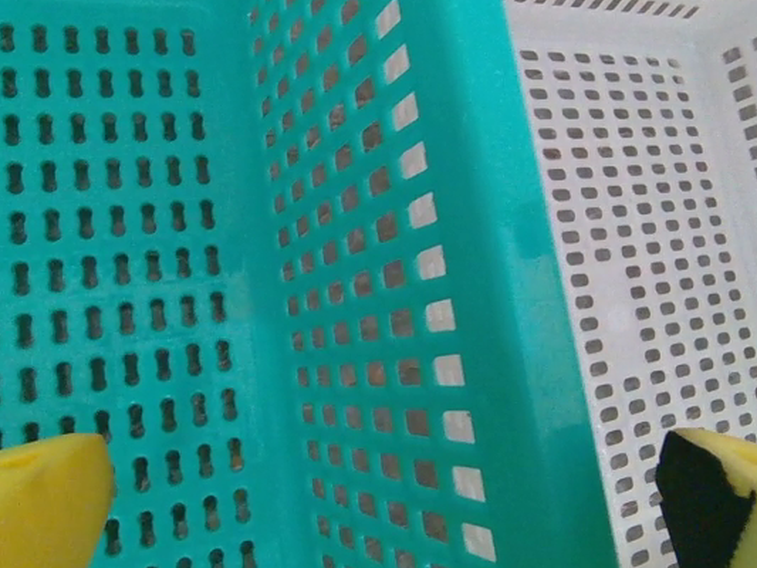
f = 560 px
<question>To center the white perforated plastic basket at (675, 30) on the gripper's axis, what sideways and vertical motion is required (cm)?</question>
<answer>right: 14.7, up: 5.1</answer>
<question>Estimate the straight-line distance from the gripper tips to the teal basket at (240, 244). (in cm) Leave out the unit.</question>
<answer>11.3</answer>
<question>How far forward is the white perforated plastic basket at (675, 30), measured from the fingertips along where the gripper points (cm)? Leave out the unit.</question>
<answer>23.2</answer>
